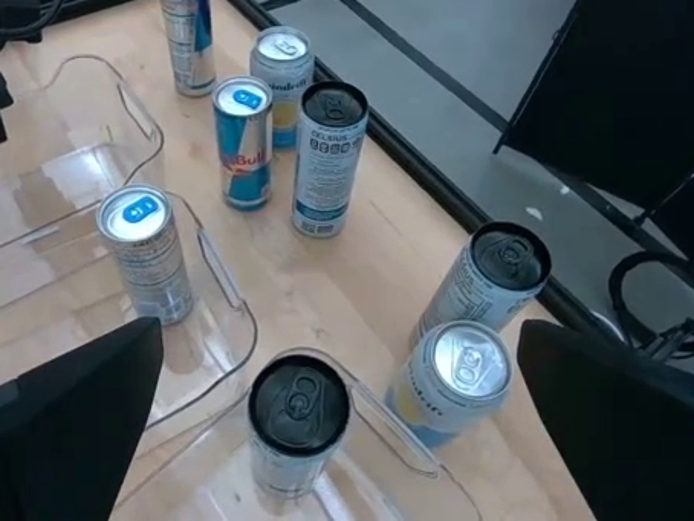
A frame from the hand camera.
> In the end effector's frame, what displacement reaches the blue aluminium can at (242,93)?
Left: 6.0 cm, then up: 3.0 cm, then forward: 35.9 cm.
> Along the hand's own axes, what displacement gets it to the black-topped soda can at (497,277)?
Right: 11.8 cm, then down: 7.4 cm, then forward: 19.7 cm.
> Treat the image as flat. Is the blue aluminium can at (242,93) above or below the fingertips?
Above.
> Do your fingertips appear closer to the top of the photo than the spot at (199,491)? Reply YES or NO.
YES.
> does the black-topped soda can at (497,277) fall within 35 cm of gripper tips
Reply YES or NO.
YES.
